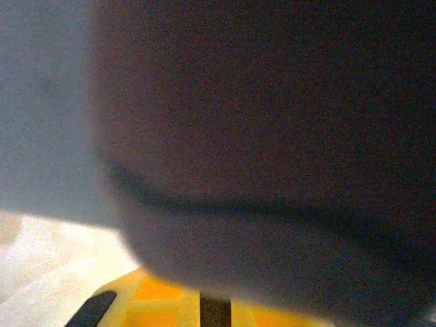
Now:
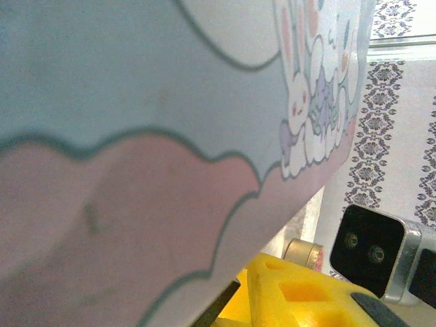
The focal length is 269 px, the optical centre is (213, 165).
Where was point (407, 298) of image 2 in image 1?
out of view
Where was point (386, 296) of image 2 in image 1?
out of view
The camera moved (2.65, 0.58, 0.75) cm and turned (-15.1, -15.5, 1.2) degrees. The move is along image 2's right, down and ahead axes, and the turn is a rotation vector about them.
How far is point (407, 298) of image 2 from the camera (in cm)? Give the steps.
Same point in image 1: out of view, so can't triangulate
Depth ≈ 12.1 cm
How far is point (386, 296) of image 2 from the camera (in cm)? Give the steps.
Same point in image 1: out of view, so can't triangulate
Depth ≈ 12.5 cm
